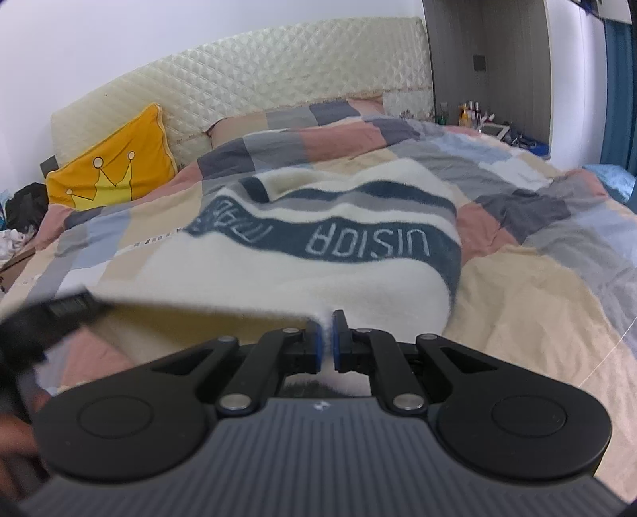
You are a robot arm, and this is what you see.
Between the surface at [230, 79] and the surface at [71, 245], the one that lies farther from the camera is the surface at [230, 79].
The camera sees the surface at [537, 68] at a depth of 37 inches.
Between the surface at [181, 477] and the surface at [239, 157], the one that lies farther from the camera is the surface at [239, 157].
The camera sees the surface at [321, 54] at a depth of 41 inches.
The distance from the surface at [239, 157] to the surface at [71, 245] is 25 inches.
